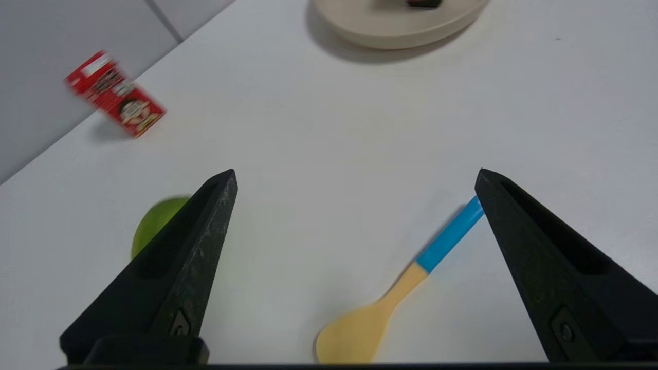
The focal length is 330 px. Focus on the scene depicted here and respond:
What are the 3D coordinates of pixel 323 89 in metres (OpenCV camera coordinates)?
(-0.003, -0.104, 0.372)

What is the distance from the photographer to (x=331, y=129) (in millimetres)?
346

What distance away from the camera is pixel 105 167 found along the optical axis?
40.5 centimetres

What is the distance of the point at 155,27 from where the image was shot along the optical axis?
0.456 m

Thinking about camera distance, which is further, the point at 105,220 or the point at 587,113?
the point at 105,220

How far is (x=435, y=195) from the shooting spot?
29.3 cm

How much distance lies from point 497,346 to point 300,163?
0.226 m

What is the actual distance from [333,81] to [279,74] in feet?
0.233

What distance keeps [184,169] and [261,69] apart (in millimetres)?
154

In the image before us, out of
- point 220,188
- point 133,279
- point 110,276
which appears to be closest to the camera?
point 133,279

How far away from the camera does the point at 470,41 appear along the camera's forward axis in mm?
348

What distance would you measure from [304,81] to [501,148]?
22.1 centimetres

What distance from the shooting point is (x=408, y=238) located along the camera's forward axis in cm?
28.2

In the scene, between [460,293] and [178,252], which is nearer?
[178,252]

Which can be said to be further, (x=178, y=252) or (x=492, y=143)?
(x=492, y=143)

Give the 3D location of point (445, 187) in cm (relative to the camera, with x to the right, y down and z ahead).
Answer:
(10.7, 0.4, 29.4)

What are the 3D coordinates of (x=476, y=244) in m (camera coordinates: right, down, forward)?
(0.121, 0.050, 0.266)

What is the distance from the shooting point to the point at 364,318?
255mm

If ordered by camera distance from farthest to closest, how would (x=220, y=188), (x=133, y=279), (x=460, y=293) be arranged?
(x=460, y=293), (x=220, y=188), (x=133, y=279)

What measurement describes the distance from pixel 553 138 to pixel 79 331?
342 millimetres

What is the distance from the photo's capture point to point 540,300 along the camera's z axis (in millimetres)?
85

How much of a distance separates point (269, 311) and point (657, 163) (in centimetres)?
33.8

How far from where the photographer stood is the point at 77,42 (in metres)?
0.413
